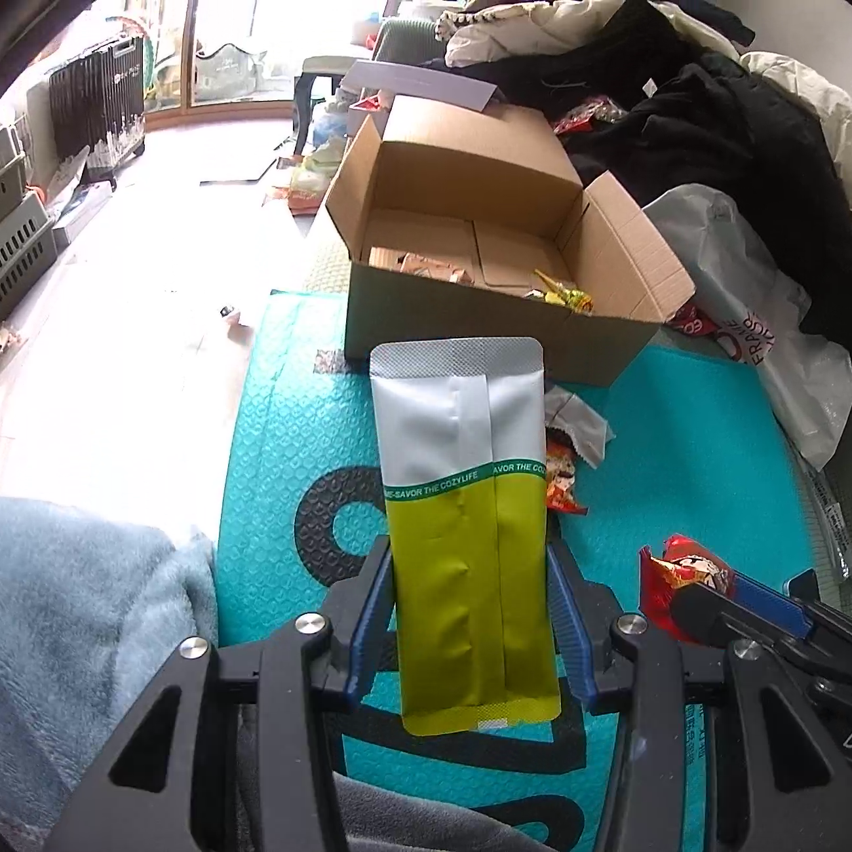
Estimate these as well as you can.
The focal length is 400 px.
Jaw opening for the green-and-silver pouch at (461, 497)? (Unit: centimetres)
4.4
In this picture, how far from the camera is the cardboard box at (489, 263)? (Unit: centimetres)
38.1
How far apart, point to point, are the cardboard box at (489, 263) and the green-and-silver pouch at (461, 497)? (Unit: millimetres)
337
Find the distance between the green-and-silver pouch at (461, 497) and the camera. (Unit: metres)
0.109
